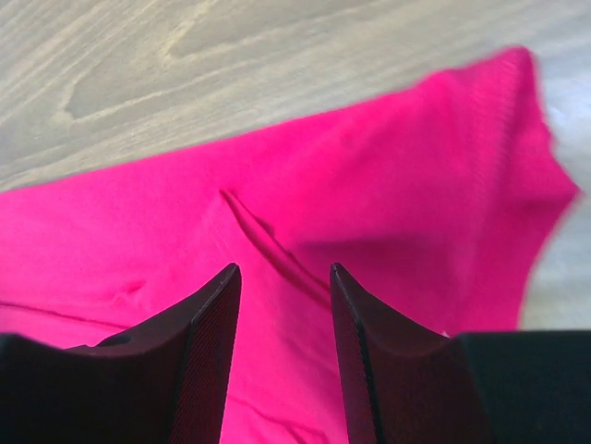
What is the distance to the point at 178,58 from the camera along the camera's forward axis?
207mm

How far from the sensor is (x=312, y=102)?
0.582ft

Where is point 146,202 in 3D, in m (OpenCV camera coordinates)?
(-0.098, -0.014, 0.233)

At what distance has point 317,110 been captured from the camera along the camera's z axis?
17.7 cm

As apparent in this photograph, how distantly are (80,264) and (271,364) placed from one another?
0.179m

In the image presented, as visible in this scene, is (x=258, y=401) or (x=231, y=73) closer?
(x=231, y=73)

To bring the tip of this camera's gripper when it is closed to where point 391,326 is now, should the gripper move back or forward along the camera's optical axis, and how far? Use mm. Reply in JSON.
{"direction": "back", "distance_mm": 66}

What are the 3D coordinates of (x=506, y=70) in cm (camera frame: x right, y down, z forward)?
(7.9, -5.8, 13.7)

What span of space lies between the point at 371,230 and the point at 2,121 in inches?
12.70

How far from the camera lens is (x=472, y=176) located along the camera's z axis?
0.479 ft

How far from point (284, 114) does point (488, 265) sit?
0.389 ft

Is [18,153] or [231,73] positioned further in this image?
[18,153]

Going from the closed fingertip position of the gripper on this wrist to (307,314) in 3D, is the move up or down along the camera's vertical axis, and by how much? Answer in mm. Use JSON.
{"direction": "down", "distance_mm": 28}

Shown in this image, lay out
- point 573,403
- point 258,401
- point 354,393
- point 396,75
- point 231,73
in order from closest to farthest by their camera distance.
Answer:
point 573,403 → point 354,393 → point 396,75 → point 231,73 → point 258,401

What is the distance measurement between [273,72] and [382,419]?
6.53 inches

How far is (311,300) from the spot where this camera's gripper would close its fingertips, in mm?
47

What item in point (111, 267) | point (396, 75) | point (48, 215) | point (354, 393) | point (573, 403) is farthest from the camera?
point (48, 215)

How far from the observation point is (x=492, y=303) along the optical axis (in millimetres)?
153

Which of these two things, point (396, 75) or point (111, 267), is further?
point (111, 267)

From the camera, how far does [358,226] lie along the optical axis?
169mm

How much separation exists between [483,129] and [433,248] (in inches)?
2.05

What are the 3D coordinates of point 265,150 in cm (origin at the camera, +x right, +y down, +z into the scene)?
(-1.7, -3.8, 18.9)

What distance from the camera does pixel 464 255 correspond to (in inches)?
5.99

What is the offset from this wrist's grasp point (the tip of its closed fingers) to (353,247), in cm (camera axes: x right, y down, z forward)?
(3.2, -0.8, 2.5)

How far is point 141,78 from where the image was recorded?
0.730 ft

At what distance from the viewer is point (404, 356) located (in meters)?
0.045

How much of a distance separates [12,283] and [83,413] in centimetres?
38.0
